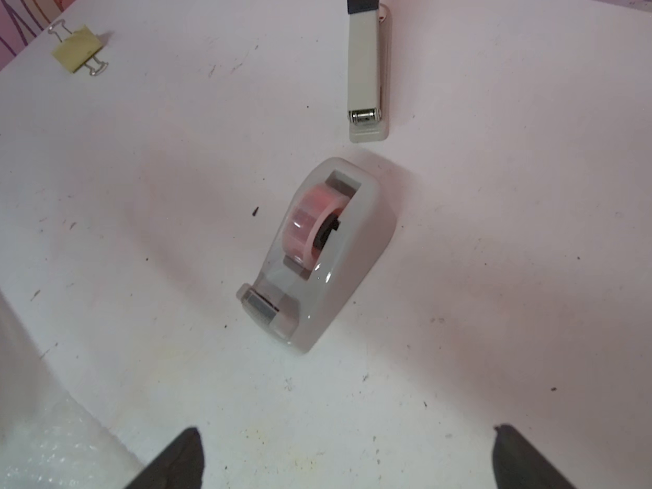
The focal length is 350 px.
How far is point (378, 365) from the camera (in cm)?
22.7
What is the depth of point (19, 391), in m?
0.271
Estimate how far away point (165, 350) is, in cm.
26.1
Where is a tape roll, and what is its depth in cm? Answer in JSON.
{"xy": [316, 212], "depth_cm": 21.2}
